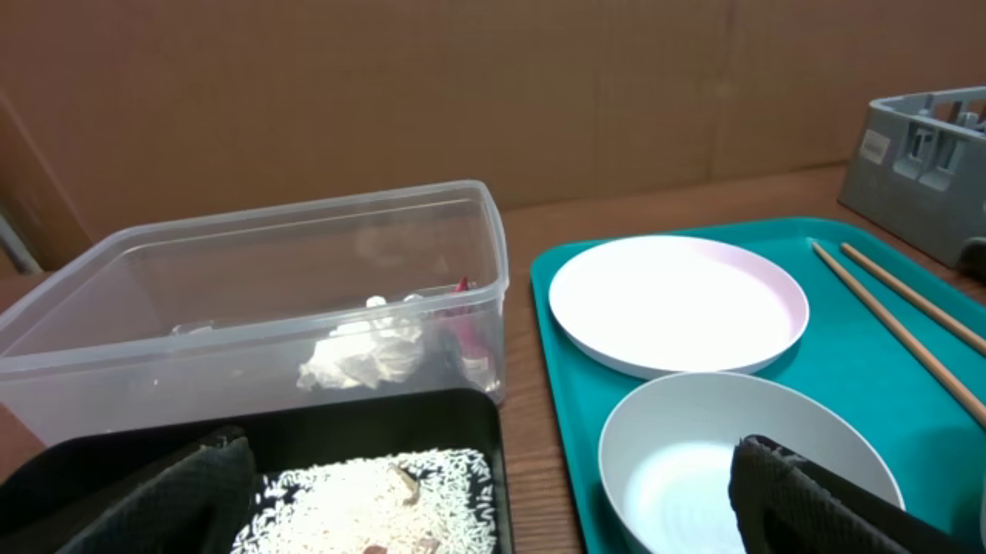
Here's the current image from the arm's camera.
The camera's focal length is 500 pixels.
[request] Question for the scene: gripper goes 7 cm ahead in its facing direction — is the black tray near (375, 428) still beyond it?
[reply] Yes.
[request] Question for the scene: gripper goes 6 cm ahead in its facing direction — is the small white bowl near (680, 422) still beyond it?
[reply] Yes.
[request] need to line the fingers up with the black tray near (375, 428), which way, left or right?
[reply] Left.
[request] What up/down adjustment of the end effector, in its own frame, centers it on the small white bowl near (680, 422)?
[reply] 11.7 cm down.
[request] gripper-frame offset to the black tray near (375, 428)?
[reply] 6.9 cm left, 13.3 cm down, 15.0 cm forward.
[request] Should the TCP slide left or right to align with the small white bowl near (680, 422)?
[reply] Right.
